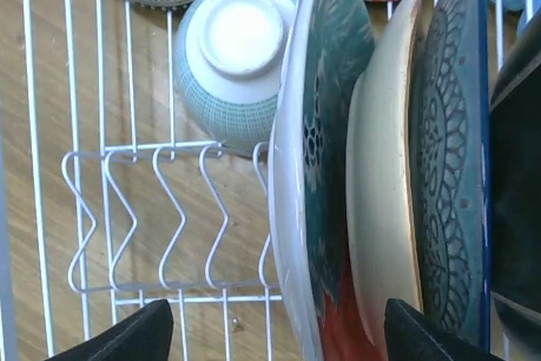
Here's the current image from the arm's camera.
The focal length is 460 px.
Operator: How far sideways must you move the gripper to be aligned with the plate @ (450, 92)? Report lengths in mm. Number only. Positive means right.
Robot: +50
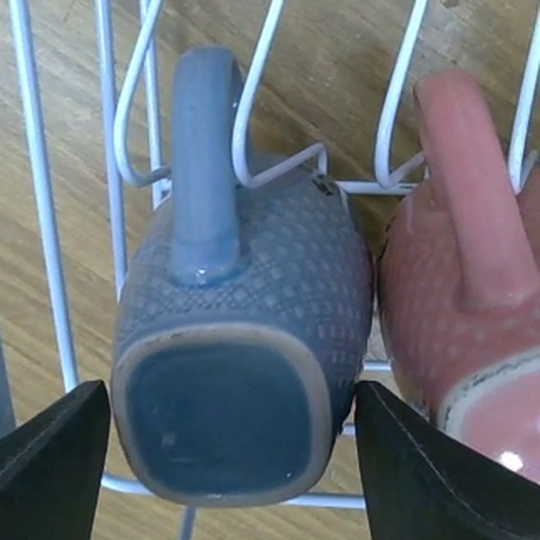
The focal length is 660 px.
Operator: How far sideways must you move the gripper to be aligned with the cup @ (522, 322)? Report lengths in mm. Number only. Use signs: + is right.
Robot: +55
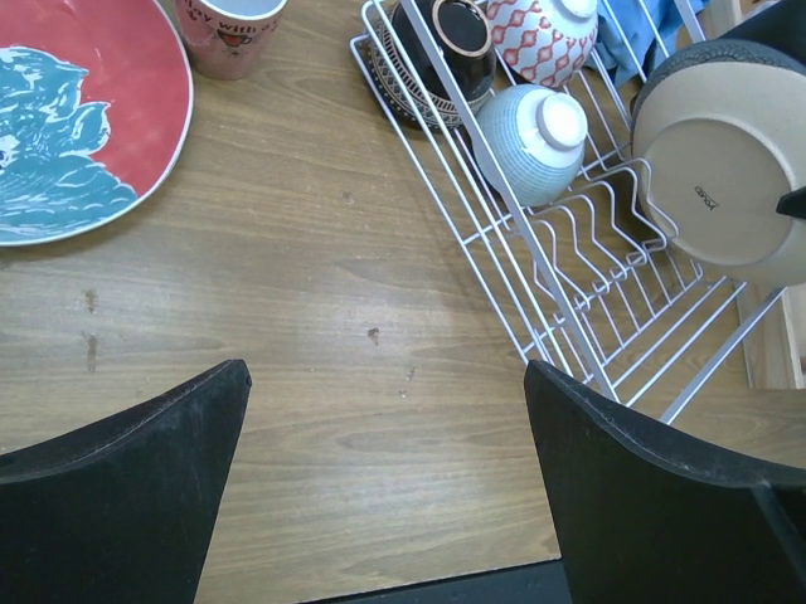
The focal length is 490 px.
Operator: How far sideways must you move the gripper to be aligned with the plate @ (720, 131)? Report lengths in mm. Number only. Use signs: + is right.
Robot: +249
